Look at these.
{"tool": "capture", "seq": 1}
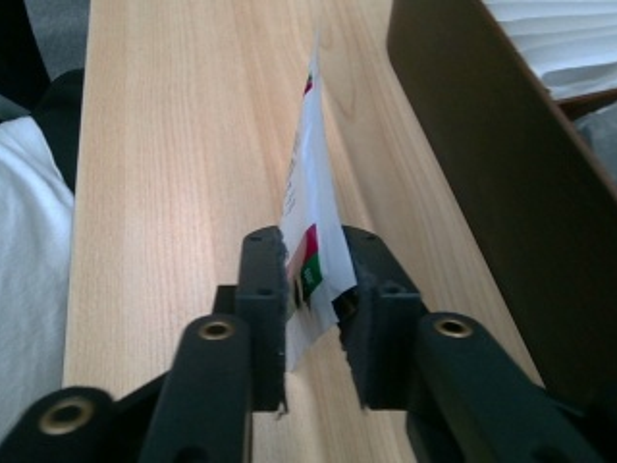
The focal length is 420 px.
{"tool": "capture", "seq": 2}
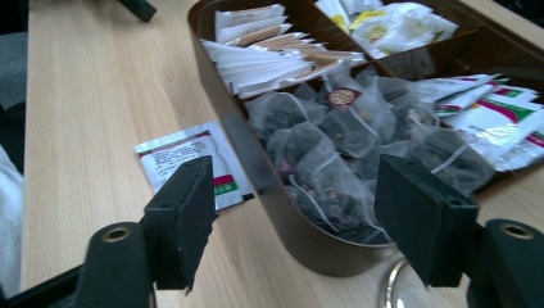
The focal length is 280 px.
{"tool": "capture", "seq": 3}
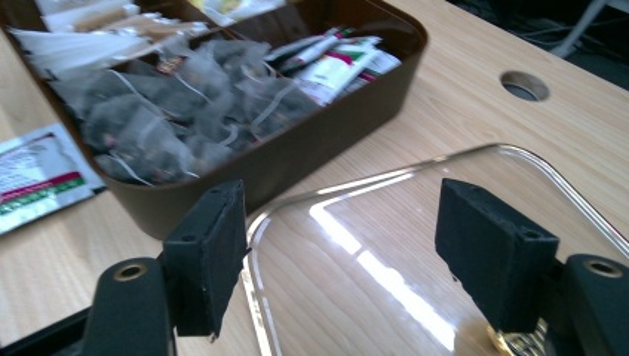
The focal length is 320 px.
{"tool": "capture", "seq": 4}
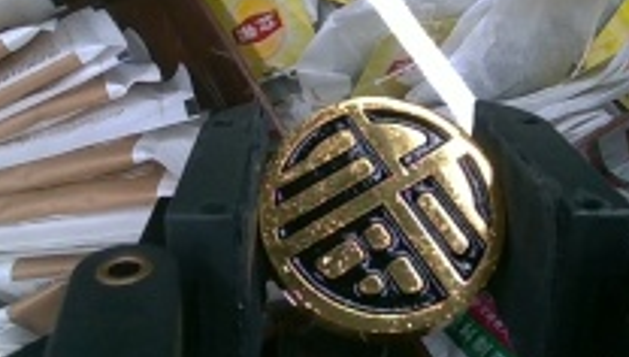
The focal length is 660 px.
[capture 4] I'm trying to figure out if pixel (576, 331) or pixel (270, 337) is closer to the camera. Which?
Pixel (576, 331), I think.

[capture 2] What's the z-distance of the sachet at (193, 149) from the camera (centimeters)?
Roughly 22.4 centimetres from the viewpoint.

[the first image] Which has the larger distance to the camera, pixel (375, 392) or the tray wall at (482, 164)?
The more distant is the tray wall at (482, 164).

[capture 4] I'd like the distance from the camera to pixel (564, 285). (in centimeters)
Roughly 7.3 centimetres from the viewpoint.

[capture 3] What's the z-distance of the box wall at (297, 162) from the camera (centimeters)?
I'd estimate 21.2 centimetres.

